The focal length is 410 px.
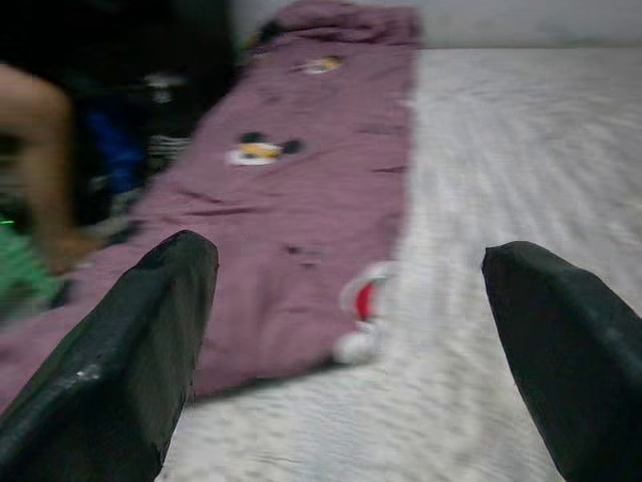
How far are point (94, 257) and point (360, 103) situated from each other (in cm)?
58.3

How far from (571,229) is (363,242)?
0.910ft

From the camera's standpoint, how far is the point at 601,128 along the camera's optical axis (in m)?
0.77

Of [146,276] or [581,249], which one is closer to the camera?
[146,276]

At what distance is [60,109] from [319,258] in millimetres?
769

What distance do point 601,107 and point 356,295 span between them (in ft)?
2.46

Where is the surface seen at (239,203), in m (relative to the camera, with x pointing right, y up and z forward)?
(-0.119, 0.050, 0.604)

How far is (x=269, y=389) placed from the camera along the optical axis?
1.238 feet

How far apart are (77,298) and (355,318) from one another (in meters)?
0.30

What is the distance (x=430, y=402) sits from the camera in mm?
361

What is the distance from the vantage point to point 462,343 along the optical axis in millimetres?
407

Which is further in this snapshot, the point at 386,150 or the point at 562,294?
the point at 386,150

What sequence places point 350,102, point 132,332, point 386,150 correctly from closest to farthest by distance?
point 132,332 < point 386,150 < point 350,102

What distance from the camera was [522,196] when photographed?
60.2 cm

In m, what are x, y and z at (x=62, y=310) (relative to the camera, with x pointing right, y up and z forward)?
(-0.238, -0.068, 0.379)

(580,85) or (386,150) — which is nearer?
(386,150)

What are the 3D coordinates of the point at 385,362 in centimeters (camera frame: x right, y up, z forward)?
(6.4, -12.1, 39.5)

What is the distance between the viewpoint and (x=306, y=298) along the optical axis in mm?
407

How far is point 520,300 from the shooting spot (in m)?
0.09

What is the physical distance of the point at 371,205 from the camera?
575 mm

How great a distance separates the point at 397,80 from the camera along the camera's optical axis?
94.3cm

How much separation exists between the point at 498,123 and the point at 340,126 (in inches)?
12.37

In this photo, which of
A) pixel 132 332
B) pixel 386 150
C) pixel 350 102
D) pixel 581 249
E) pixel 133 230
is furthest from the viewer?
pixel 350 102
